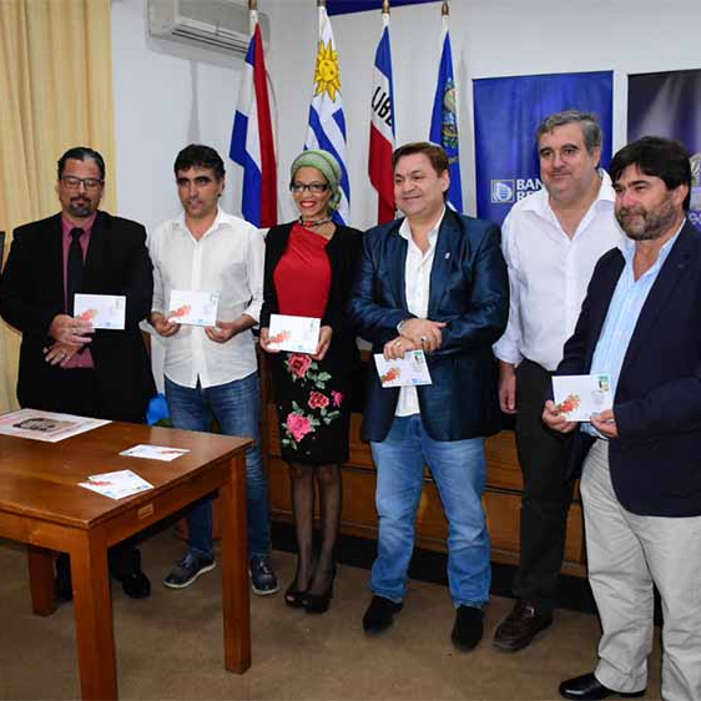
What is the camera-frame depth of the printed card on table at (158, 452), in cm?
220.1
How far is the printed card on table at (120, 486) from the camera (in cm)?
192.8
